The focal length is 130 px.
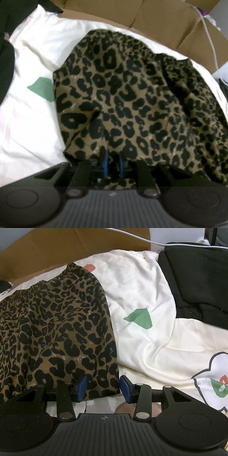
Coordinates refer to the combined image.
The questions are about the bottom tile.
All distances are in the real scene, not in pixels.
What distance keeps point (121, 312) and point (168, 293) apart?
103 mm

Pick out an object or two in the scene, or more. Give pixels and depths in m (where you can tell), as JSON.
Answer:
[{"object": "white cable", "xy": [167, 244]}, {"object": "printed sheet", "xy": [141, 289], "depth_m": 0.260}]

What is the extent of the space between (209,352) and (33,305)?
36.7 cm

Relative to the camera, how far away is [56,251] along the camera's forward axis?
0.407 meters

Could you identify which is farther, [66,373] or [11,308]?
[11,308]

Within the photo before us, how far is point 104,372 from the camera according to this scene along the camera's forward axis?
182mm

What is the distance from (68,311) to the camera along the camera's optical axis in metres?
0.269

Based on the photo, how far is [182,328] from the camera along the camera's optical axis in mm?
203

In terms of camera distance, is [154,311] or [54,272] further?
[54,272]

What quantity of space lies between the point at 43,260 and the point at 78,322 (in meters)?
0.485

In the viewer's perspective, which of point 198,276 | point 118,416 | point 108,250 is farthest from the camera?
point 108,250

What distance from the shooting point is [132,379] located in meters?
0.180

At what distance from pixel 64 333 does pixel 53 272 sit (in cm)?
35.1

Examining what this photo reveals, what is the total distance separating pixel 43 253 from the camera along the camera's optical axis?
41.5cm

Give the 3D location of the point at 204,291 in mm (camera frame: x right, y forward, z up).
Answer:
(175, 193, 98)

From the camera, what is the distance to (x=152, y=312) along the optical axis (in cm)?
22.4

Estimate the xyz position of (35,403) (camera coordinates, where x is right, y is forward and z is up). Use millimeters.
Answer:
(-43, 57, -34)

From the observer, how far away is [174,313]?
0.210m
